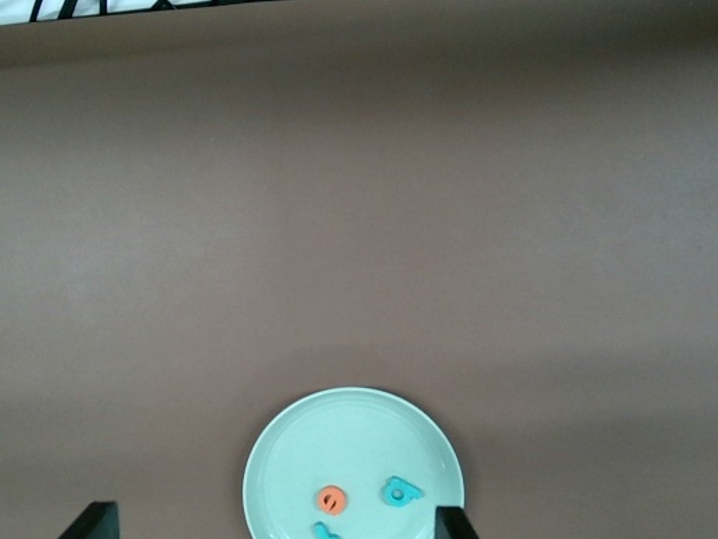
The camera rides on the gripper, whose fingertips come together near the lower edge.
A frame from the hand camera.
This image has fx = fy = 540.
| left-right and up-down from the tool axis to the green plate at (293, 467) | left: 0.008 m, down: 0.114 m |
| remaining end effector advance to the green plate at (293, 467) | 0.325 m |
